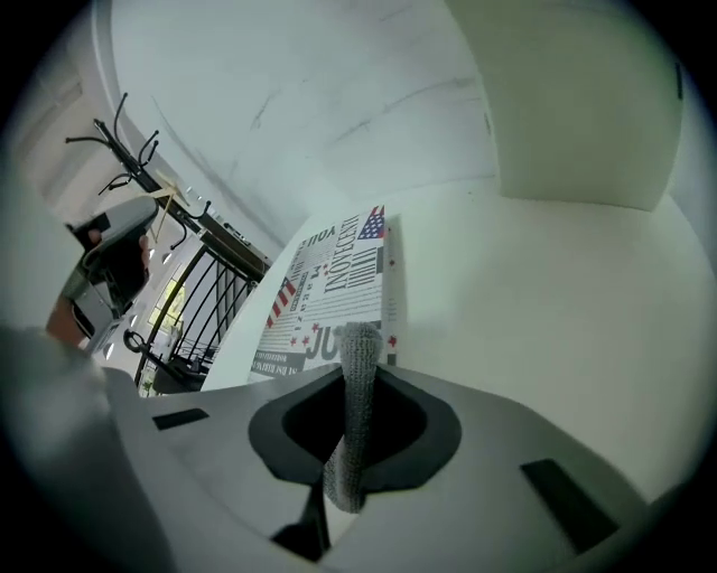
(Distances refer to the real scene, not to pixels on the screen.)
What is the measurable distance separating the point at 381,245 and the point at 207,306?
11.404 feet

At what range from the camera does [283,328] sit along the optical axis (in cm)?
18.7

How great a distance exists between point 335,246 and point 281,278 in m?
0.188

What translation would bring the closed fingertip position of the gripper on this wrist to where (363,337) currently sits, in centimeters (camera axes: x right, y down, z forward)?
(0.9, -2.3, -1.5)

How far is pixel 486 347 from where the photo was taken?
0.345 ft

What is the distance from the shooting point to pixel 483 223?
16.3cm

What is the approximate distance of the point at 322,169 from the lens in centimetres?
33.0

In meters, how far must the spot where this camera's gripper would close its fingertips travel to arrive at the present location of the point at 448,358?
0.077

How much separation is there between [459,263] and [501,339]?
82mm

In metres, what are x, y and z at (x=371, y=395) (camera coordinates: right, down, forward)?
(0.007, 0.063, 0.085)

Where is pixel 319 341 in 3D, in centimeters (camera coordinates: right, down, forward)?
(-3.6, 5.3, 14.7)

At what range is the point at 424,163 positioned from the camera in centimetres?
23.1

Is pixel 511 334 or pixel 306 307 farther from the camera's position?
pixel 306 307

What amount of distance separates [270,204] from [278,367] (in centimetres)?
59.2

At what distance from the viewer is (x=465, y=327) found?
4.81 inches

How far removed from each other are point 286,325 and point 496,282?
0.221 meters

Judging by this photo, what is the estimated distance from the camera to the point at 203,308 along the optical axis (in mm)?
2284

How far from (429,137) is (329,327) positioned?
0.938 feet

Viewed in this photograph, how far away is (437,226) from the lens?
0.647ft

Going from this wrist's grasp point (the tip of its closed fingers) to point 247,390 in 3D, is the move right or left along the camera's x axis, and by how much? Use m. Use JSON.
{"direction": "left", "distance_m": 0.045}

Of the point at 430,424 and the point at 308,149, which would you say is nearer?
the point at 430,424

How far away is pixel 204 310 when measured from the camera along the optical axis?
2290 mm

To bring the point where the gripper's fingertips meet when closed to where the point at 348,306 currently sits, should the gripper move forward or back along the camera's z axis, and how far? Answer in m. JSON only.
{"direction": "forward", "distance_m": 0.047}

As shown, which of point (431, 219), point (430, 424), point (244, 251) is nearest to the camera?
point (430, 424)

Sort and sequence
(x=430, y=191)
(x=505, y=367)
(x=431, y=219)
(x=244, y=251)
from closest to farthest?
1. (x=505, y=367)
2. (x=431, y=219)
3. (x=430, y=191)
4. (x=244, y=251)

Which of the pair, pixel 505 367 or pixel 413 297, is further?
pixel 413 297

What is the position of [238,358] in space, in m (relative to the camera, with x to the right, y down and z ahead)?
(-0.232, 0.143, 0.269)
